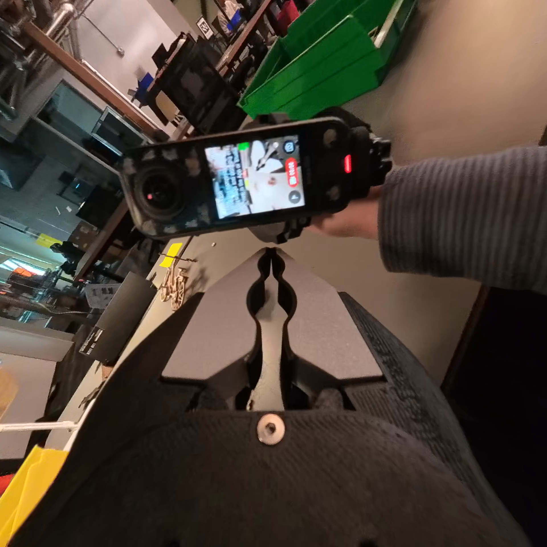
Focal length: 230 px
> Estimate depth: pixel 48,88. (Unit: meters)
4.237 m
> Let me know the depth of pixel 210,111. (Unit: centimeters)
193.6 cm
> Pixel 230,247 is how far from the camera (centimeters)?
44.1 cm
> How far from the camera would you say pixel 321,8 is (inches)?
17.6 in
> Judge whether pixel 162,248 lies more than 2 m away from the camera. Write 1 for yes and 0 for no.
1
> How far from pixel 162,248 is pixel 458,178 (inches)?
134.9 in
